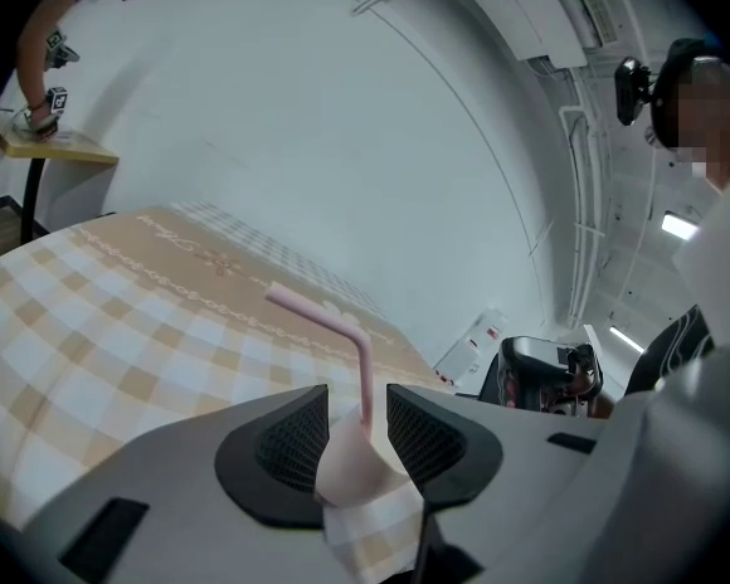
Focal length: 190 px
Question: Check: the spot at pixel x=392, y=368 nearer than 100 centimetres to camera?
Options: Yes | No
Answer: Yes

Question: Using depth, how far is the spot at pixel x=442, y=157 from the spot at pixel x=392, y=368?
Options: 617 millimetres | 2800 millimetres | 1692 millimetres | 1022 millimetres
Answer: 1022 millimetres

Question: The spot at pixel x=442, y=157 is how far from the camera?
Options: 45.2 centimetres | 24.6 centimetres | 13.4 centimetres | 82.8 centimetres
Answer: 82.8 centimetres

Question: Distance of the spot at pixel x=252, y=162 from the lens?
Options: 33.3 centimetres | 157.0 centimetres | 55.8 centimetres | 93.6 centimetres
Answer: 55.8 centimetres

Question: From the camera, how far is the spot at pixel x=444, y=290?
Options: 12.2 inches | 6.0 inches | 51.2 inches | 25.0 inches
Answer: 51.2 inches

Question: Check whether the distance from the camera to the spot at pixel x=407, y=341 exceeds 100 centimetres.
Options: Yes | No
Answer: No

